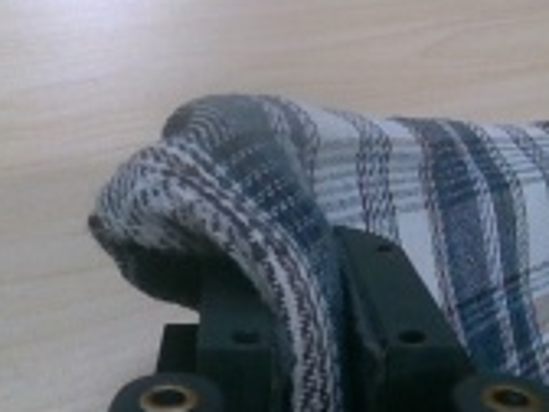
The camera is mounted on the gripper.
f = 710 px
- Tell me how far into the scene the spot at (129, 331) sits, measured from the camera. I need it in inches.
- Maybe 7.4 in.
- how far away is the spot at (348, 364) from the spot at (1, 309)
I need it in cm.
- About 12.4 cm apart.
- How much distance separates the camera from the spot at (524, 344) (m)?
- About 0.221 m.
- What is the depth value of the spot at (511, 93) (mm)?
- That's 293 mm.
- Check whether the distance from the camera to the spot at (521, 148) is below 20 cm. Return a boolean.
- False
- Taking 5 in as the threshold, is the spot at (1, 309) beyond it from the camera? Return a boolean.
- True
